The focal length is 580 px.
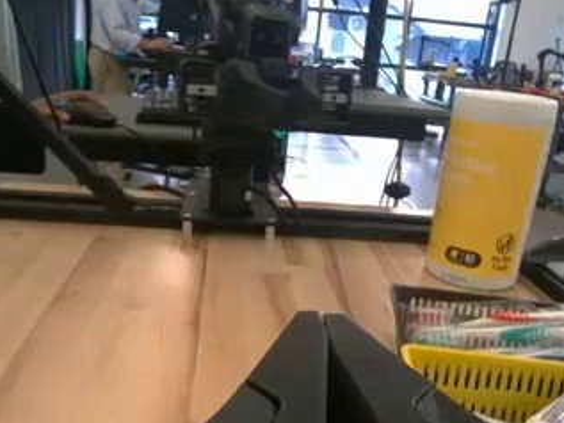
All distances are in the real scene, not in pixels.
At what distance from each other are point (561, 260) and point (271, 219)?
36.0 centimetres

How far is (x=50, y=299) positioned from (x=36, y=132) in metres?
0.26

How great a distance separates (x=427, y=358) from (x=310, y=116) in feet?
0.84

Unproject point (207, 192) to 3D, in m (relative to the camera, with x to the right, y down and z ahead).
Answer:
(-0.106, -0.026, 0.816)

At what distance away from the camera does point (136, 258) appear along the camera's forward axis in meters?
0.63

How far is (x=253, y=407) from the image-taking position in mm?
67

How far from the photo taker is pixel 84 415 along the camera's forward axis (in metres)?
0.37

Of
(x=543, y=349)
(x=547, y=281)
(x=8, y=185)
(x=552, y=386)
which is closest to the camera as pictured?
(x=552, y=386)

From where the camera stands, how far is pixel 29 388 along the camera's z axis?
1.283 ft

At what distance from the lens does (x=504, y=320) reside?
0.47 meters

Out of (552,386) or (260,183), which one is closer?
(552,386)

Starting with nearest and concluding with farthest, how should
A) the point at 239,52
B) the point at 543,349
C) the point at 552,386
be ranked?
the point at 552,386 < the point at 543,349 < the point at 239,52

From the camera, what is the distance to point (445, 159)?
25.70 inches

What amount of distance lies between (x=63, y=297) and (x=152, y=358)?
0.14 meters

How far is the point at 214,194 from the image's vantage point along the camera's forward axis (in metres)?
0.76

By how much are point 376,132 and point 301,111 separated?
58.2 centimetres

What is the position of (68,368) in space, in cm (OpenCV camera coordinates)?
(-15.8, 11.6, 41.9)

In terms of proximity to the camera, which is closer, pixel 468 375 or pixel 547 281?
pixel 468 375

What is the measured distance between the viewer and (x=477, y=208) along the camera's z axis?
623mm

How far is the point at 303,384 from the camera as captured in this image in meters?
0.07

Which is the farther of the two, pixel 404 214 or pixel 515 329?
pixel 404 214

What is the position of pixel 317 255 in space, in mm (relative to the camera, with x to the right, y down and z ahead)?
(43, 53, 703)

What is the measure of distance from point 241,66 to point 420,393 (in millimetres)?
518
